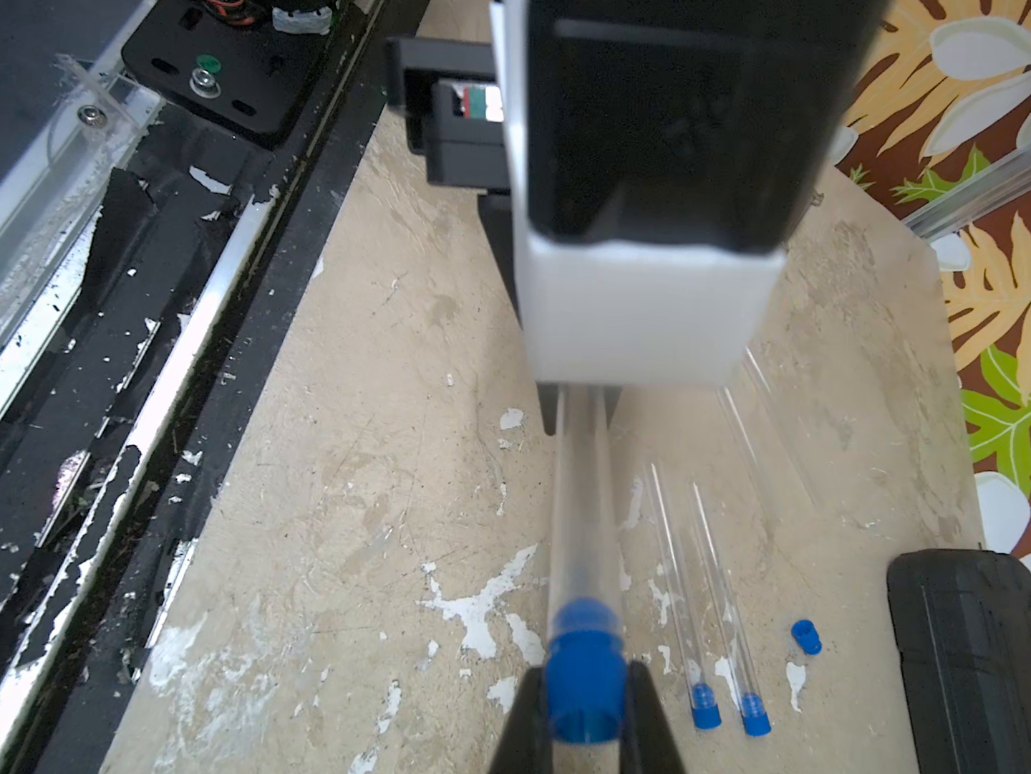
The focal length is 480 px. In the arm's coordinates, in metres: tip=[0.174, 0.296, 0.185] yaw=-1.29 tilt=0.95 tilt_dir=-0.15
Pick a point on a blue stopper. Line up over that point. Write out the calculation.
Blue stopper: at (802, 629)
Going straight down, the gripper lands at: (400, 650)
Error right in the picture ≈ 0.288 m
Error up in the picture ≈ 0.010 m
Picture right, in the arm's axes = (cos(yaw), sin(yaw)) = (cos(-1.29), sin(-1.29)) = (0.277, -0.961)
Picture up, in the arm's axes = (-sin(yaw), cos(yaw)) = (0.961, 0.277)
Move = error right × picture right + error up × picture up = 0.288 × (0.277, -0.961) + 0.010 × (0.961, 0.277) = (0.089, -0.274) m
New position = tip + move = (0.174, 0.296) + (0.089, -0.274) = (0.263, 0.022) m
Distance to move = √(0.089² + (-0.274)²) = 0.288 m
Lined up already (within 0.02 m)? 0.288 ≥ 0.02, so no
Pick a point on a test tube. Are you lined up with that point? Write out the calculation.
Test tube: at (688, 635)
Going straight down, the gripper lands at: (400, 650)
Error right in the picture ≈ 0.181 m
Error up in the picture ≈ 0.006 m
Picture right, in the arm's axes = (cos(yaw), sin(yaw)) = (cos(-1.29), sin(-1.29)) = (0.277, -0.961)
Picture up, in the arm's axes = (-sin(yaw), cos(yaw)) = (0.961, 0.277)
Move = error right × picture right + error up × picture up = 0.181 × (0.277, -0.961) + 0.006 × (0.961, 0.277) = (0.056, -0.172) m
New position = tip + move = (0.174, 0.296) + (0.056, -0.172) = (0.230, 0.124) m
Distance to move = √(0.056² + (-0.172)²) = 0.181 m
Lined up (within 0.02 m)? 0.181 ≥ 0.02, so no
